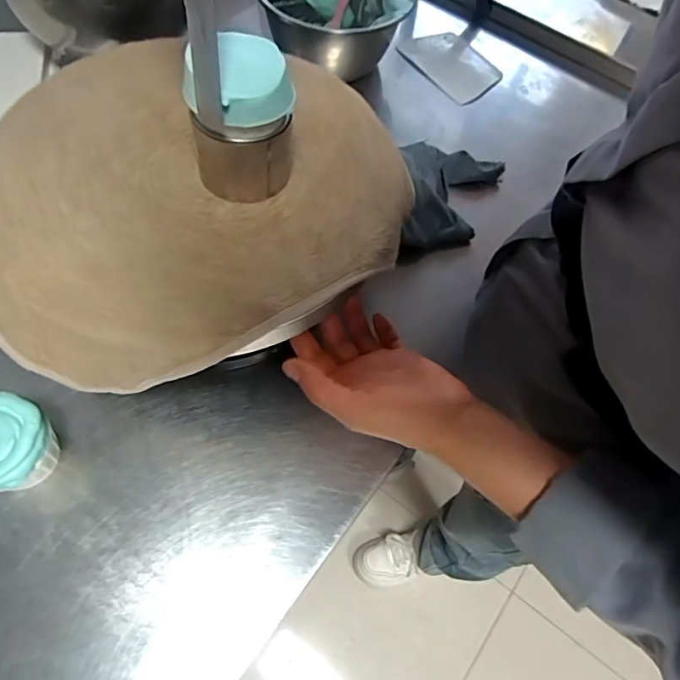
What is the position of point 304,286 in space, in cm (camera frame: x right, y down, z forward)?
(-2.3, -3.4, 31.6)

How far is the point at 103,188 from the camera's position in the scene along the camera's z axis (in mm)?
340

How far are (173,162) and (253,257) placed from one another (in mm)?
103

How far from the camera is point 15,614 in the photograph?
0.320 m

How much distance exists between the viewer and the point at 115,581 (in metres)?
0.336

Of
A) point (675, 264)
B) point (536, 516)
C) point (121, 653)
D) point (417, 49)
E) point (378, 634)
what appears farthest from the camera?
point (378, 634)

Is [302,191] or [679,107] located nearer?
[679,107]

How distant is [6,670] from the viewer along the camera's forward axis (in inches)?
12.06

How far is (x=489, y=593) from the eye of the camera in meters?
1.090

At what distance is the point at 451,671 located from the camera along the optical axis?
3.372 ft

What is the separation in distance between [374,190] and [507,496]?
22.8 cm

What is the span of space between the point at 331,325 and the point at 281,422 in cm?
10.6

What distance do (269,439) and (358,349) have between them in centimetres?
11.1

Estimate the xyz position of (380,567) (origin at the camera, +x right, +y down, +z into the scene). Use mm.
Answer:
(83, 477, 1004)

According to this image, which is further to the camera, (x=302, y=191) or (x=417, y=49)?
(x=417, y=49)

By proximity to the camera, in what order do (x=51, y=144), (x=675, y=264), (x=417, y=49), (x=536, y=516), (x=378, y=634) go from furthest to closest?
(x=378, y=634) > (x=417, y=49) > (x=51, y=144) > (x=536, y=516) > (x=675, y=264)

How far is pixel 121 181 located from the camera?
348mm

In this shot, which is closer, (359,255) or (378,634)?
(359,255)

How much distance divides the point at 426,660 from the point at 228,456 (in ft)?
3.021

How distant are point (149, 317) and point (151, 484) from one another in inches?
5.92

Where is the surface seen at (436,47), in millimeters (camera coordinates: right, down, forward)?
(128, -392, 680)

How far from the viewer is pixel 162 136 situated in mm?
369

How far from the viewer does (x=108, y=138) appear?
0.362m
